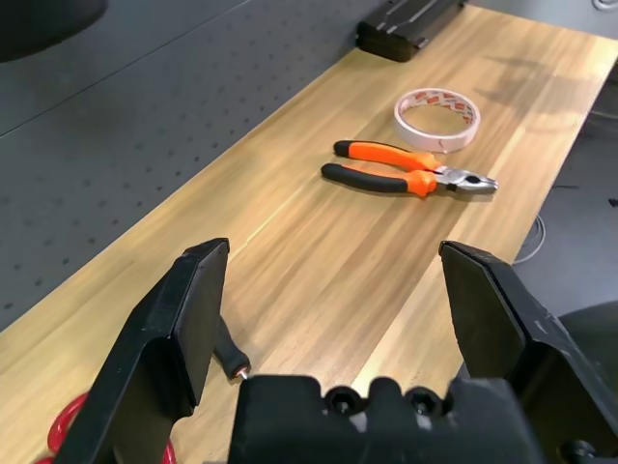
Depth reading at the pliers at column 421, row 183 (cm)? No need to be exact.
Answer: 34
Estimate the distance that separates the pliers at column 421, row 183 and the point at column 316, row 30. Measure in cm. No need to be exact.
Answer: 23
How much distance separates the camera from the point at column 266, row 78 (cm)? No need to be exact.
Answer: 40
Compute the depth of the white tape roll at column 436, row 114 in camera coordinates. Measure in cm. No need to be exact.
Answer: 42
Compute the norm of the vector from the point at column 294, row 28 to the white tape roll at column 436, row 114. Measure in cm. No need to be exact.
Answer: 18
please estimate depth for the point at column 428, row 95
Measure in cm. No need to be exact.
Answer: 43
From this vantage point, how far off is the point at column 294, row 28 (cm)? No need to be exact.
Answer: 40
